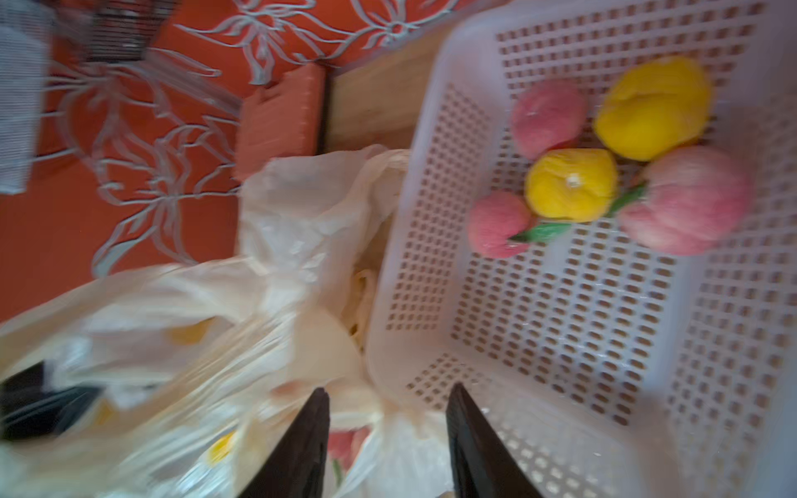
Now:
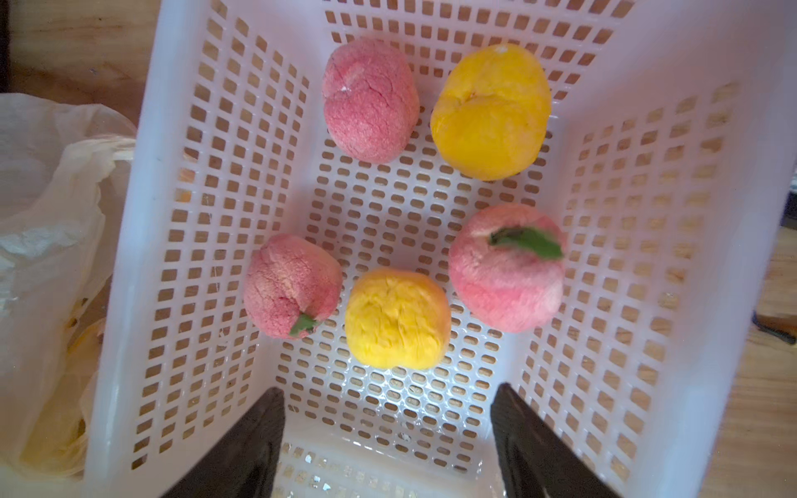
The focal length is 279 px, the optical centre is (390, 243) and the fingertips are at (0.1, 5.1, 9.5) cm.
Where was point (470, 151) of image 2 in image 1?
[634, 134]
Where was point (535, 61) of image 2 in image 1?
[695, 62]
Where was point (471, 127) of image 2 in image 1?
[634, 117]
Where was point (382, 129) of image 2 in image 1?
[560, 131]
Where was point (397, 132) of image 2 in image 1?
[571, 131]
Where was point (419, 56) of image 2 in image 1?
[589, 82]
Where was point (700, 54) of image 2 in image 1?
out of view
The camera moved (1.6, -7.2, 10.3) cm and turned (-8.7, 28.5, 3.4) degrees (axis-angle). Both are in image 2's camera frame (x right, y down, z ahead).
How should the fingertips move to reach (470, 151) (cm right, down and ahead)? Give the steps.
In image 1: (634, 134)
Lens distortion: small, but non-square pixels can throw off triangulation
Estimated depth ≈ 15.8 cm
Right of the camera ≈ 4.6 cm
Down from the camera ≈ -4.8 cm
Offset = (right, down, depth) - fingertips = (4.6, -4.8, 15.8) - (0.1, 5.1, 9.5) = (4.5, -9.9, 6.3) cm
Is that point where the fingertips would close? no
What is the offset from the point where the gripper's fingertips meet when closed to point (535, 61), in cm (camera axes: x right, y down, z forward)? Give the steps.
In image 1: (695, 62)
Lens distortion: small
Corrected for the turn = (695, 62) rotated by (8.7, -28.5, -3.4) degrees = (492, 52)
Shift in x = 492 - 535 = -43 px
Pixels from centre = 492 - 390 = 102 px
Depth = (focal length · move right - pixels from centre · move ahead) / shift = (279 · 1.6 - 102 · 10.3) / (-43) = (446.4 - 1050.6) / (-43) = -604.2 / (-43) = 14.1 cm
Right of the camera ≈ 7.4 cm
Down from the camera ≈ -8.6 cm
Offset = (right, down, depth) - fingertips = (7.4, -8.6, 14.1) - (0.1, 5.1, 9.5) = (7.3, -13.7, 4.6) cm
Is that point where the fingertips would close? no
